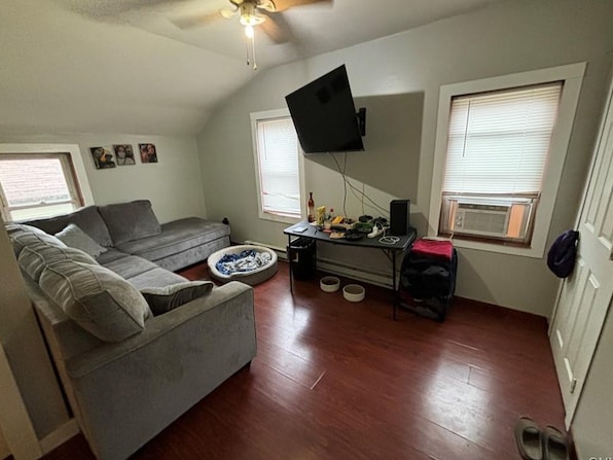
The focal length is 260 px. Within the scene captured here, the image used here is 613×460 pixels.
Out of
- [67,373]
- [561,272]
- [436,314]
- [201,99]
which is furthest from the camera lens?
[201,99]

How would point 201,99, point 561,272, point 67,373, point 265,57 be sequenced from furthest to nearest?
point 201,99
point 265,57
point 561,272
point 67,373

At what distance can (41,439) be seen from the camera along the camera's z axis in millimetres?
1328

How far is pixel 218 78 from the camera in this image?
311 cm

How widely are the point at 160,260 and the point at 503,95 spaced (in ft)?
12.4

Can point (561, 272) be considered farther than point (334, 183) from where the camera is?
No

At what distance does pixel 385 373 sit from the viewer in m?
1.81

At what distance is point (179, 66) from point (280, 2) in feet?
5.16

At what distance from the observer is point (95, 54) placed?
7.28 feet

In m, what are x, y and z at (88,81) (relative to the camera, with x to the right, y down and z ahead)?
(-2.07, -1.41, 2.50)

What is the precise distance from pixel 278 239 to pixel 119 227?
6.58 ft

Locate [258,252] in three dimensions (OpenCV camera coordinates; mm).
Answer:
(-665, 314, 3652)

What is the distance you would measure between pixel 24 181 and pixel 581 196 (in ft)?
17.2

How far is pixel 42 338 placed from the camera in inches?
51.3

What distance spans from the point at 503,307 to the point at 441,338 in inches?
30.3

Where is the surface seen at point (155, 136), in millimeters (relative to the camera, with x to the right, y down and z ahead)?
(-2219, -1376, 3867)

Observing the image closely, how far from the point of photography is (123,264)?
270 cm

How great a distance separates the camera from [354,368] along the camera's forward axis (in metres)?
1.86

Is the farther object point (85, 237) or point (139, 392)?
point (85, 237)

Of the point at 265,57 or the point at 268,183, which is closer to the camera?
the point at 265,57

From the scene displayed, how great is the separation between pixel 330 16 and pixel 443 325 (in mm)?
2679

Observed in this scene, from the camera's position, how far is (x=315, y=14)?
2.04m

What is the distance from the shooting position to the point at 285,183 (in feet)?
11.5
